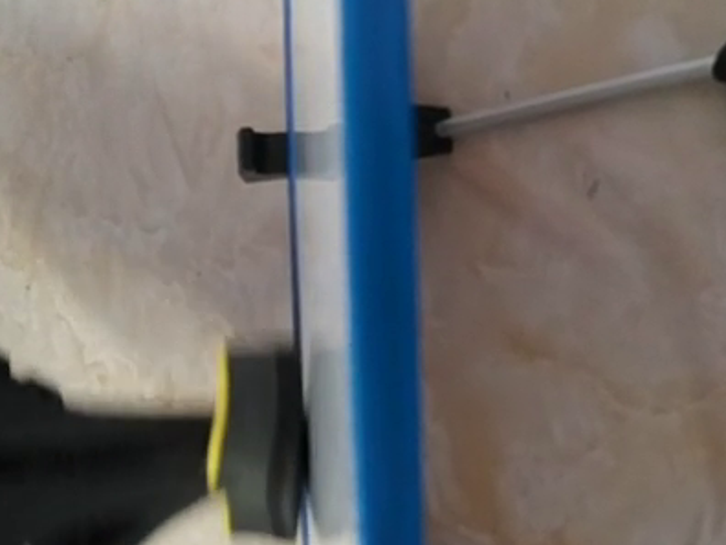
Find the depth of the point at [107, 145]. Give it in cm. 41.9 cm
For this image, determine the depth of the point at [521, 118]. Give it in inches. 9.6 in
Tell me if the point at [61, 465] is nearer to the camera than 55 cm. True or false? true
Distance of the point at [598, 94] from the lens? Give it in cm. 22.5 cm
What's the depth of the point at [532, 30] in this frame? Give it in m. 0.237 m
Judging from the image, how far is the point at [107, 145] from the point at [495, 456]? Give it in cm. 24.7 cm
